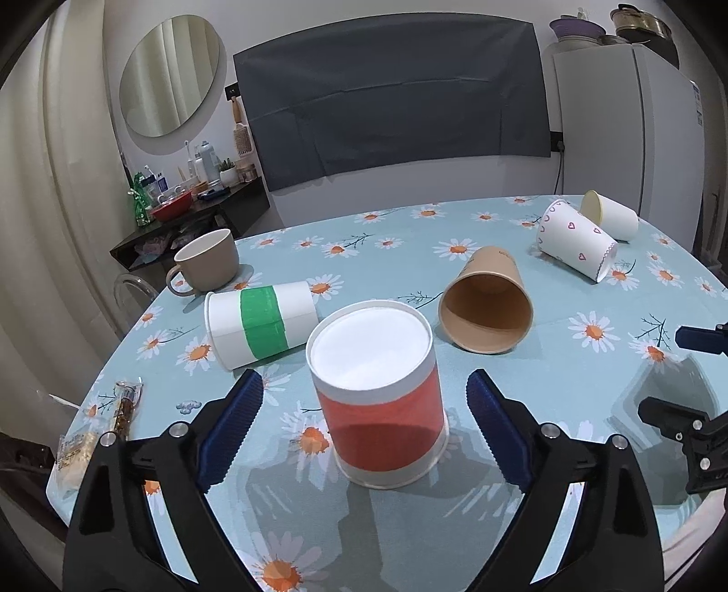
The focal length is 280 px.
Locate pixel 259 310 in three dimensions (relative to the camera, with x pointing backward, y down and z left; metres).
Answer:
(-0.215, 0.011, 0.083)

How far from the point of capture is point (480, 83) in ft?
2.419

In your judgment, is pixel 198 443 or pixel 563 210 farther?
pixel 563 210

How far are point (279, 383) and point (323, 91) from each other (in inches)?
38.68

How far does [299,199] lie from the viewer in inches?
40.78

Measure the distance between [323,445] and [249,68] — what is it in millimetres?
1169

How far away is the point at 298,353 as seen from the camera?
0.810 feet

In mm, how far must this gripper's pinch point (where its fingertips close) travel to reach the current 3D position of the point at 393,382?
35

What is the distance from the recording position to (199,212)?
29.97 inches

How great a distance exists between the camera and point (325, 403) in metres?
0.111

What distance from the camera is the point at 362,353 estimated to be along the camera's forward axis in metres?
0.112

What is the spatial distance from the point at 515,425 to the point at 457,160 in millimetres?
1059

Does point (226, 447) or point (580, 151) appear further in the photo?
point (580, 151)

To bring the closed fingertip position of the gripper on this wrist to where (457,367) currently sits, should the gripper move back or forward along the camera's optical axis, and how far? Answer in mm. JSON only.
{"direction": "forward", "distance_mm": 72}

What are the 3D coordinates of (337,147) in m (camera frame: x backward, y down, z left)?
(-0.914, -0.544, 0.094)

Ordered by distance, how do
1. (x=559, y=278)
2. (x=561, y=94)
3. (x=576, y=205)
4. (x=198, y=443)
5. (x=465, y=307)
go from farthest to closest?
(x=561, y=94), (x=576, y=205), (x=559, y=278), (x=465, y=307), (x=198, y=443)

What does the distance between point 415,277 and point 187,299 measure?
345 mm

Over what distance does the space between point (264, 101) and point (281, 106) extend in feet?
0.252

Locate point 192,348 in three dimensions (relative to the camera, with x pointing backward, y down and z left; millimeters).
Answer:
(-279, 59, 198)

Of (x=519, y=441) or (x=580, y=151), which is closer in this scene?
(x=519, y=441)

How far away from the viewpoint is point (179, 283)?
447 millimetres

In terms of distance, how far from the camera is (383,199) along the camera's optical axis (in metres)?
1.023

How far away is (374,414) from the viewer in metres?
0.103

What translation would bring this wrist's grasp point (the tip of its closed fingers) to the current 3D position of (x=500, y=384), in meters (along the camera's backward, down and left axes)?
(-0.050, 0.029, -0.100)

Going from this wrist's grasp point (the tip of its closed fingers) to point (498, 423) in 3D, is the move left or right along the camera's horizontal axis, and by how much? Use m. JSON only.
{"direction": "right", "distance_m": 0.045}

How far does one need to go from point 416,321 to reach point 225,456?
0.093 m

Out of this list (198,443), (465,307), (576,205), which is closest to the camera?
(198,443)
